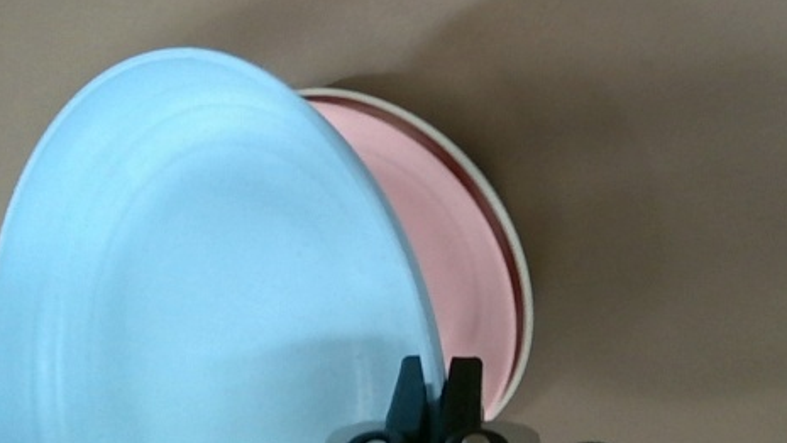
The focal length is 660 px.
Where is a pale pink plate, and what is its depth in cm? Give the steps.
Position in the image: (452, 215)
Edge pixels: (373, 97), (522, 370)
Size in pixels = √((522 − 373)² + (370 − 97)²) = 311 px
Physical size ≈ 14.1 cm
Distance = focal length × physical size ÷ size in pixels = 660 × 14.1 ÷ 311 = 29.9 cm
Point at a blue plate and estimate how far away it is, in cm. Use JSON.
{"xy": [207, 291], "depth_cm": 21.0}
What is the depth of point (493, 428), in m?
0.133
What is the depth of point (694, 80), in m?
0.262
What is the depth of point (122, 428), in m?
0.222
